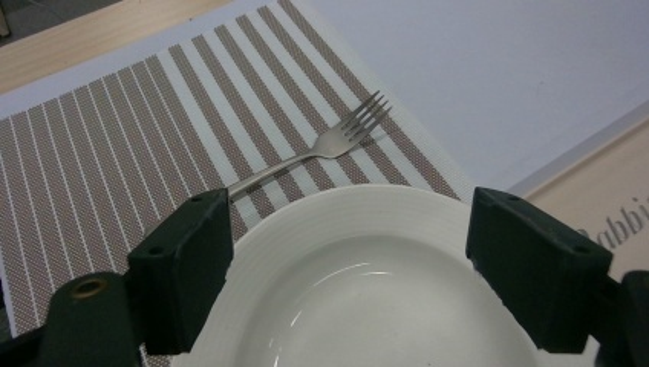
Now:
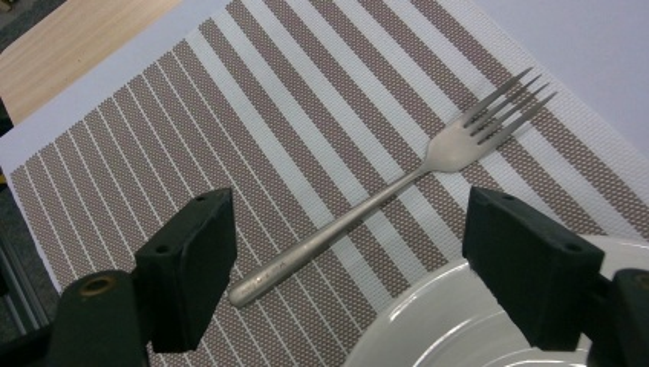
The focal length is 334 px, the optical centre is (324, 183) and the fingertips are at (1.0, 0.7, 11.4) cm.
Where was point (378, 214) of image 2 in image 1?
[274, 182]
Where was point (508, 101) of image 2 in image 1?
[368, 111]
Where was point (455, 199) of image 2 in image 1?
[329, 176]
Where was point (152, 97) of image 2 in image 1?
[120, 89]
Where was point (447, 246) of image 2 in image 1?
[319, 208]
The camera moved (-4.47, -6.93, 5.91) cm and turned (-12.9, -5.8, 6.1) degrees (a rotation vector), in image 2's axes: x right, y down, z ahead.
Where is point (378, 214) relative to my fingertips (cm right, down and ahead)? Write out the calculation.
Match in image 1: (274, 182)
Lens distortion: small
Without the rotation = (274, 182) rotated by (12.9, 5.8, -6.1) degrees = (304, 110)
Parallax in y = 110 - 214 = -104 px
Pixels from centre = 110 - 183 = -73 px
Depth = (focal length · move down - pixels from centre · move ahead) / parallax = (334 · (-6.93) - (-73) · 5.91) / (-104) = (-2314.62 - (-431.43)) / (-104) = -1883.19 / (-104) = 18.1 cm
Right of the camera = (x - centre x) · depth / focal length = (378 - 324) · 18.1 / 334 = 2.9 cm
Down from the camera = (y - centre y) · depth / focal length = (214 - 183) · 18.1 / 334 = 1.7 cm
From the fingertips = (right, down, depth) - fingertips = (2.9, 1.7, 18.1) - (1.0, 0.7, 11.4) = (1.9, 1.0, 6.7) cm
Is that point where the fingertips would close? no
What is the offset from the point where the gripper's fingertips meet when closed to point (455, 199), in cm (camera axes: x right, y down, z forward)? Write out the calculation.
Match in image 1: (329, 176)
Lens distortion: small
Without the rotation = (329, 176) rotated by (12.9, 5.8, -6.1) degrees = (359, 97)
Parallax in y = 97 - 199 = -102 px
Pixels from centre = 97 - 183 = -86 px
Depth = (focal length · move down - pixels from centre · move ahead) / parallax = (334 · (-6.93) - (-86) · 5.91) / (-102) = (-2314.62 - (-508.26)) / (-102) = -1806.36 / (-102) = 17.7 cm
Right of the camera = (x - centre x) · depth / focal length = (455 - 324) · 17.7 / 334 = 6.9 cm
Down from the camera = (y - centre y) · depth / focal length = (199 - 183) · 17.7 / 334 = 0.8 cm
From the fingertips = (right, down, depth) - fingertips = (6.9, 0.8, 17.7) - (1.0, 0.7, 11.4) = (5.9, 0.1, 6.3) cm
Is that point where the fingertips would close? no
